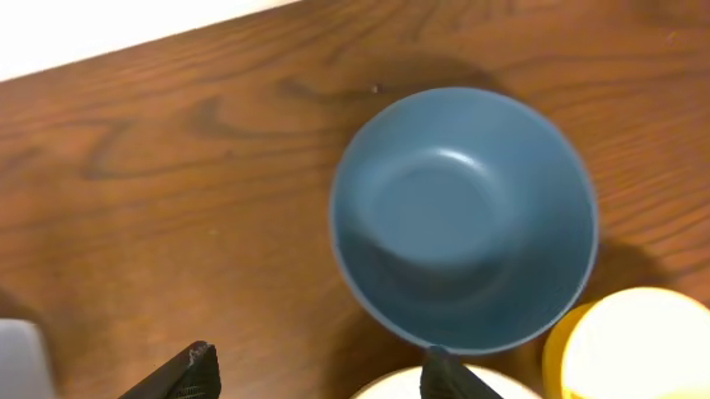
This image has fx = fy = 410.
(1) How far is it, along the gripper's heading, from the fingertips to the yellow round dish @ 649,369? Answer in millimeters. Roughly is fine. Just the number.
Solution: 165
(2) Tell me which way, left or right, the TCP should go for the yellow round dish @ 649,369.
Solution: right
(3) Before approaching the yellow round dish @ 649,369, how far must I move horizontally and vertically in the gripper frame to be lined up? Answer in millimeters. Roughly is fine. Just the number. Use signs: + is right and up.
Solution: (250, -153)
